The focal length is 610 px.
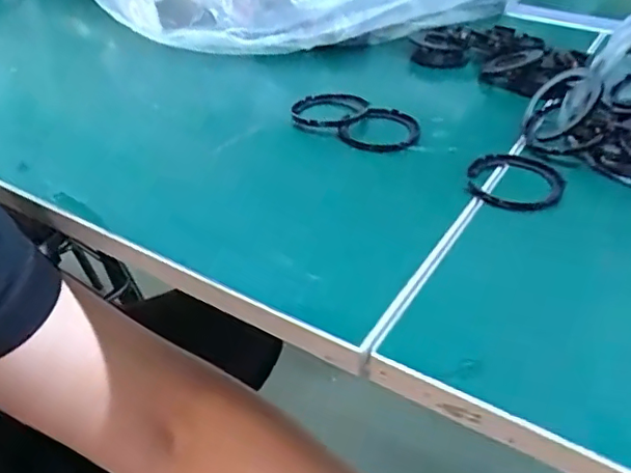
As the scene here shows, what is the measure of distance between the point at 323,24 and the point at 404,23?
0.261ft

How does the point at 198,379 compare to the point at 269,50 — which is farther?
the point at 269,50

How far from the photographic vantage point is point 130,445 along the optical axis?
0.332 metres

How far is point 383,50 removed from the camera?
20.27 inches

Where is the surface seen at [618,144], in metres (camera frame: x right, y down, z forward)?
(0.177, -0.054, 0.354)

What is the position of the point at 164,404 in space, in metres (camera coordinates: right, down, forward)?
(-0.083, 0.092, 0.332)

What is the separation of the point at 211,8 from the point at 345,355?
0.344m

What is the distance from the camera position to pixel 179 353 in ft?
1.161

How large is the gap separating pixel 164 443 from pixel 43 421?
64 mm

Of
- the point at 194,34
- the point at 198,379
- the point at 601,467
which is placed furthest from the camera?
the point at 194,34

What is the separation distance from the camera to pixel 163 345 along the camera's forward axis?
34.8 centimetres

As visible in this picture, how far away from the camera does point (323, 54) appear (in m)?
0.541

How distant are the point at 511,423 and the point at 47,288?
0.724 ft

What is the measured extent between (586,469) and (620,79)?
0.308m

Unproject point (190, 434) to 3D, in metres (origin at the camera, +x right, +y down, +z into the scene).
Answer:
(-0.069, 0.109, 0.335)

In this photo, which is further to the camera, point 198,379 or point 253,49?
point 253,49

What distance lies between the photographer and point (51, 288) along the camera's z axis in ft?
0.981

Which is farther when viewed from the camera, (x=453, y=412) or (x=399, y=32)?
(x=399, y=32)

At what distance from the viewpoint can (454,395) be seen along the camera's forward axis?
0.219m

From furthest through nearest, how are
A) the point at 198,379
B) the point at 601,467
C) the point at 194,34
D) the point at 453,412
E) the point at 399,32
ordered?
the point at 399,32 > the point at 194,34 > the point at 198,379 > the point at 453,412 > the point at 601,467

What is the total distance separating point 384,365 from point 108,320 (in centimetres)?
17.2

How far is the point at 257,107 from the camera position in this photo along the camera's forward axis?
0.512 meters

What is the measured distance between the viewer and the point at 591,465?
0.659 ft
